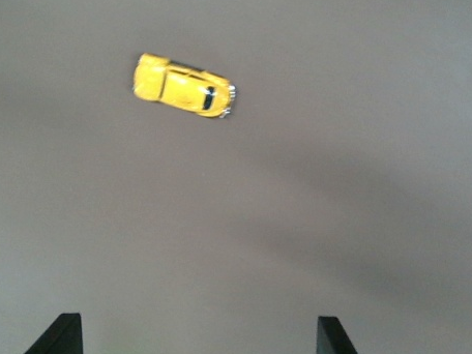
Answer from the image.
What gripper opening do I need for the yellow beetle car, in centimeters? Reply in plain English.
I'd estimate 4.7 centimeters.
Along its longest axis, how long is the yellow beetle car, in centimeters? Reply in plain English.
Somewhere around 10.6 centimeters.
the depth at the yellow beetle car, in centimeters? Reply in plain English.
Roughly 40.7 centimeters.
